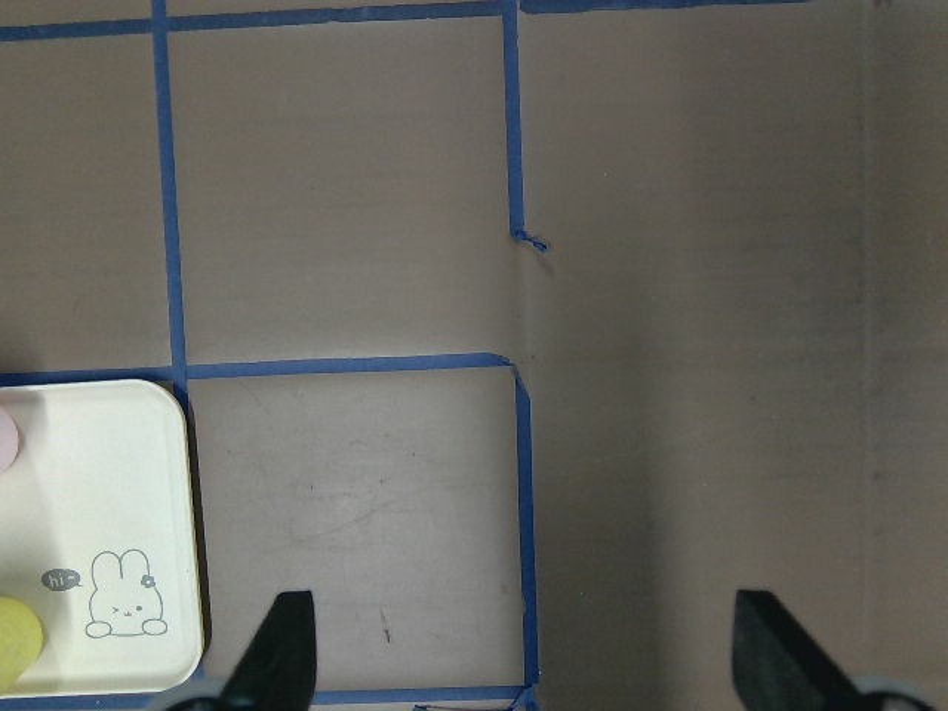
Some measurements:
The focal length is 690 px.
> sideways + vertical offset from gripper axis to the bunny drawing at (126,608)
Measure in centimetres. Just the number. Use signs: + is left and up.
[+26.6, -15.8]
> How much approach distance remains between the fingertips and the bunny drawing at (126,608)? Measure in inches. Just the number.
12.3
